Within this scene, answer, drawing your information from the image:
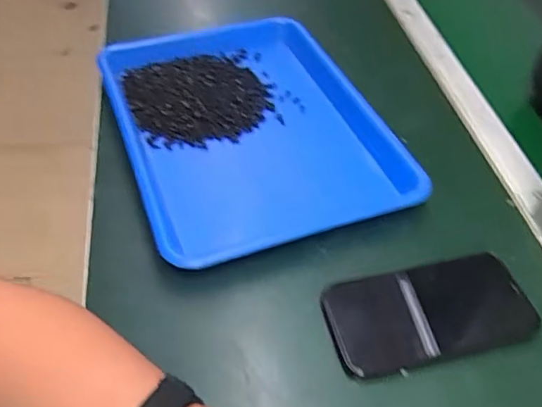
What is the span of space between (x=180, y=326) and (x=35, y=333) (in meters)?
0.116

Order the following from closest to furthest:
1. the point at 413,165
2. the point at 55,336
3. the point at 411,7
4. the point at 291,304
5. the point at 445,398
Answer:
1. the point at 55,336
2. the point at 445,398
3. the point at 291,304
4. the point at 413,165
5. the point at 411,7

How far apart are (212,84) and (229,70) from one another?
0.040 metres

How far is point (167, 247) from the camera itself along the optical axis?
429 mm

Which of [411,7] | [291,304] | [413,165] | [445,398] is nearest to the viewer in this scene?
[445,398]

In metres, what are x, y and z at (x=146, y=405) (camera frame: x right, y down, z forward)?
(-0.071, 0.114, 0.305)

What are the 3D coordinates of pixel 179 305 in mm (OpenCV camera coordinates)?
(-73, 82, 430)

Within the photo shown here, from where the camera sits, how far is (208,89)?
1.929 ft

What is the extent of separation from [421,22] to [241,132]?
334 millimetres

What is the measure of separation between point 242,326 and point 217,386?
4.8 centimetres

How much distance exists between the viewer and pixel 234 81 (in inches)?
23.89

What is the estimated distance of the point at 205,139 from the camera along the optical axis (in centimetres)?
55.1

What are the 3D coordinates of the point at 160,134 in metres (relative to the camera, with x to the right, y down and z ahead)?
(-0.113, -0.071, 0.552)

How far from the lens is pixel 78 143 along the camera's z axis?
171.6 cm

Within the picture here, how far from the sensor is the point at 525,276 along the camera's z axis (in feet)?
1.502

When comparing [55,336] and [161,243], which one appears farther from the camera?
[161,243]

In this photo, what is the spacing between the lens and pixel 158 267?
44.7 centimetres

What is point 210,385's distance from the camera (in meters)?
0.392

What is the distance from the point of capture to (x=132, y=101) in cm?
57.3

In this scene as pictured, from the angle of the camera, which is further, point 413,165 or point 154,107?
point 154,107

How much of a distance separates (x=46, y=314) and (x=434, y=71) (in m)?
0.501

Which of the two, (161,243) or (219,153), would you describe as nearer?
(161,243)

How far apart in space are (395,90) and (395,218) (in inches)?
11.53
